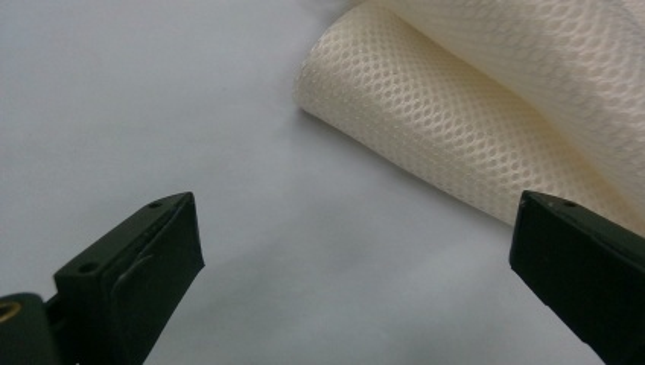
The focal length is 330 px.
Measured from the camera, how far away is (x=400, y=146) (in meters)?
0.147

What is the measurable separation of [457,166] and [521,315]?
0.223 ft

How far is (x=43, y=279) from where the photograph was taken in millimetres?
118

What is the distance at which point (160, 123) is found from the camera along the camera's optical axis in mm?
156

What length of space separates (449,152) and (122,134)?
5.78 inches

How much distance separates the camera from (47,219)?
5.04 inches

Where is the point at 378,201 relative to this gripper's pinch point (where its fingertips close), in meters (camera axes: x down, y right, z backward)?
(0.001, 0.016, -0.037)

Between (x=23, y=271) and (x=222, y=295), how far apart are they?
7.1 cm

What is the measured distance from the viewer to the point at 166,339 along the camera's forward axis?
116 millimetres

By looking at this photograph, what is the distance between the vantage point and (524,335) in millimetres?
134

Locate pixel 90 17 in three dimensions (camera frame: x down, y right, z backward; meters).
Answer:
(-0.090, -0.127, -0.179)

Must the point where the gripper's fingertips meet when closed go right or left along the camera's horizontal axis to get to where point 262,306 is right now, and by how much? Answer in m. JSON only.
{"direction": "left", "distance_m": 0.032}

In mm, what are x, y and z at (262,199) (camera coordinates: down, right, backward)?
(7, -26, -144)

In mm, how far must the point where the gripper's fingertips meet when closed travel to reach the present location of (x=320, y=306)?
42

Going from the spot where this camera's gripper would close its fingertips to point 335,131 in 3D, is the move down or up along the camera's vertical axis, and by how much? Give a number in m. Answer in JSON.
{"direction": "up", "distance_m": 0.033}

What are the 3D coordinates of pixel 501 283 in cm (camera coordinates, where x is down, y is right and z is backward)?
(4.4, 7.8, -14.4)

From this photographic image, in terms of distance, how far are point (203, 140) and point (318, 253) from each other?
0.076 meters

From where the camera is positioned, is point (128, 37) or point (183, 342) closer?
point (183, 342)

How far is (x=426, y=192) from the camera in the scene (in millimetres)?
157

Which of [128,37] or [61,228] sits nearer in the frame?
[61,228]

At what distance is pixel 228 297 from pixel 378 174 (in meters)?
0.085

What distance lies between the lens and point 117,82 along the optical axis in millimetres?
163

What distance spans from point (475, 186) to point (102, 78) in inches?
7.30

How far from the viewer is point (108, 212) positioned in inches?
5.23
